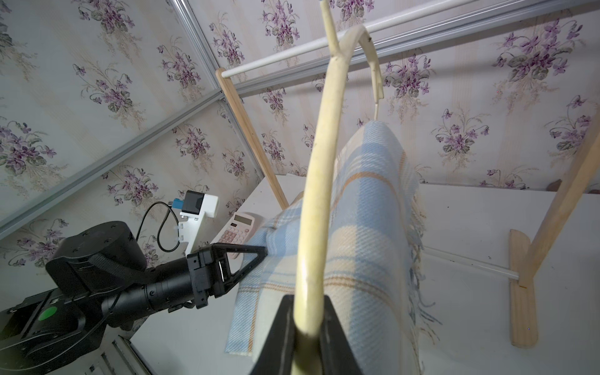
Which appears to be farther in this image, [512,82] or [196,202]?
[512,82]

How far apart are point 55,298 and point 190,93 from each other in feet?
2.220

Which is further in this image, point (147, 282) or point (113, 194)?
point (113, 194)

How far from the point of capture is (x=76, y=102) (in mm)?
526

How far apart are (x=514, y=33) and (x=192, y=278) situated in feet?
2.290

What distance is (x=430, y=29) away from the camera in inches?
17.16

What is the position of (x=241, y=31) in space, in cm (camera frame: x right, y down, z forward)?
(-19.4, -46.6, 67.7)

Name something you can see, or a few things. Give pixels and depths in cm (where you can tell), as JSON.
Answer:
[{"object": "table", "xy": [470, 227], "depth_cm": 50.8}, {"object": "hanger", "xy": [319, 182]}, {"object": "scarf", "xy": [366, 227], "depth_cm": 14.2}]

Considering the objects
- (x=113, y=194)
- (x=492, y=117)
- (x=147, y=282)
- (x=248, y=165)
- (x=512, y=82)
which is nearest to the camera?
(x=147, y=282)

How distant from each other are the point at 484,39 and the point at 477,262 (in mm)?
435

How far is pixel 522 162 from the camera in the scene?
1.741 feet

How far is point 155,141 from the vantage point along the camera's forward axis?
0.671m

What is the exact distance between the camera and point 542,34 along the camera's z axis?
0.399 metres

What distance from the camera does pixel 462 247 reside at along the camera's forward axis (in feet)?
1.575

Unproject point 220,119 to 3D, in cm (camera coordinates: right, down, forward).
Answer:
(-33.1, -25.6, 85.8)

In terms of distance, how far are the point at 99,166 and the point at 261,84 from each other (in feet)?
1.654

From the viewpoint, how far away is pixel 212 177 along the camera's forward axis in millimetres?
849

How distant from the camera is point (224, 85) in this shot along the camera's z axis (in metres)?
0.500
